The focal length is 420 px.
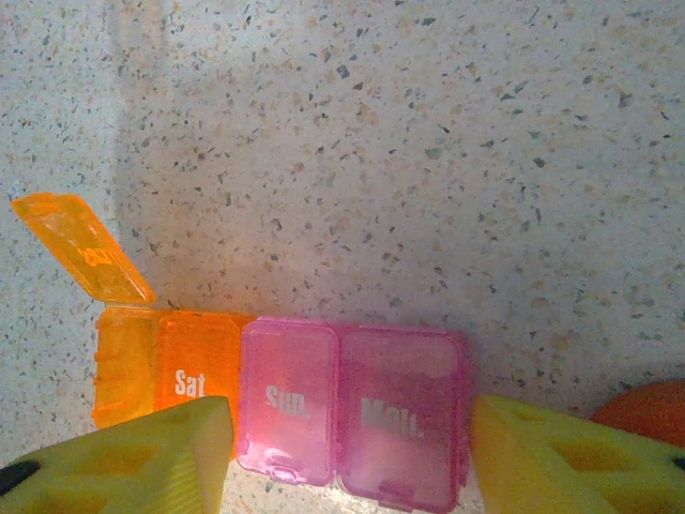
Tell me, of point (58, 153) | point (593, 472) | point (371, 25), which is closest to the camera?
point (593, 472)

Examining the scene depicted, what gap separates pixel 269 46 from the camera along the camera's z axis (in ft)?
0.463

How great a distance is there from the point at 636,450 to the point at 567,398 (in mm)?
35

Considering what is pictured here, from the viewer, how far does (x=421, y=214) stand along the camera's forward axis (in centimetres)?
11.7

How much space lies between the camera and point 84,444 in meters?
0.068

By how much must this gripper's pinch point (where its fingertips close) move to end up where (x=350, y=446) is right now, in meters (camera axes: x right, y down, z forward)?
(0.000, 0.010, 0.008)

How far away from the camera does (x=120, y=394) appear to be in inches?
4.76

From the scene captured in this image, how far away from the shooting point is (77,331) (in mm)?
169

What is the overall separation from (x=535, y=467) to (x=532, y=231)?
0.197 feet

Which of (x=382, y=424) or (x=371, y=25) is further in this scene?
(x=371, y=25)

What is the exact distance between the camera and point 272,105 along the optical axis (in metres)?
0.139

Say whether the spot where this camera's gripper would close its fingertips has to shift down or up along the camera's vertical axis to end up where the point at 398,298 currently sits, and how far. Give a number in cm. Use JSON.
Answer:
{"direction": "up", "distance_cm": 2.4}

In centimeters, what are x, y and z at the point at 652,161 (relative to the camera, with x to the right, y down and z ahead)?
(7.2, -2.3, 9.7)

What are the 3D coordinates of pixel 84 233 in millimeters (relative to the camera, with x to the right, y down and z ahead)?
(-69, -7, 111)

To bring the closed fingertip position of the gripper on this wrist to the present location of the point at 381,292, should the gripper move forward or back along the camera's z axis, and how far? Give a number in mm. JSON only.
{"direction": "forward", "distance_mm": 27}

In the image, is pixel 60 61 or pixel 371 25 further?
pixel 60 61

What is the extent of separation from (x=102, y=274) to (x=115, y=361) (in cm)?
2.6

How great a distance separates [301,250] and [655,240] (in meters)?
0.092

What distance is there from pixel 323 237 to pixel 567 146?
0.070 m

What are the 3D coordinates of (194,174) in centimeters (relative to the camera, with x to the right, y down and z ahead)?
(-5.4, -3.1, 15.0)

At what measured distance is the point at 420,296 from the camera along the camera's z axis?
0.379 ft

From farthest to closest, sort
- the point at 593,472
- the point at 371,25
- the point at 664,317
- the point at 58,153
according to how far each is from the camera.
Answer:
the point at 58,153, the point at 371,25, the point at 664,317, the point at 593,472

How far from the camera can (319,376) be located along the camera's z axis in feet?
0.335

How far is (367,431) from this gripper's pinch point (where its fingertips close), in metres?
0.010

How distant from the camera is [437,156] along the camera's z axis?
0.116 metres

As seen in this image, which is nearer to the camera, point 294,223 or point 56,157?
point 294,223

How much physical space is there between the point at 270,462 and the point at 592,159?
0.363ft
